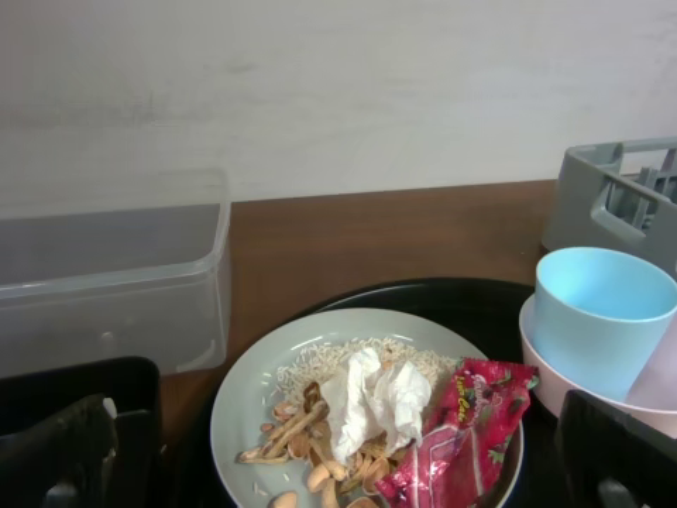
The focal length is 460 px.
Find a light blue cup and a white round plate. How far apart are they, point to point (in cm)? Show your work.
Light blue cup: at (610, 297), depth ~ 30.2 cm
White round plate: at (243, 407), depth ~ 29.5 cm
Offset across the image ~ 25.2 cm
Depth offset = 30.2 - 29.5 = 0.7 cm
Distance = sqrt(offset across the image**2 + depth offset**2) = sqrt(25.2**2 + 0.7**2) = 25.2 cm
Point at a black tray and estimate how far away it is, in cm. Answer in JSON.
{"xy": [471, 305], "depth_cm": 39.6}
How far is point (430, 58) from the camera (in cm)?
55.9
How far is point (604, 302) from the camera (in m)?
0.305
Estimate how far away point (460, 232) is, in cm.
52.7
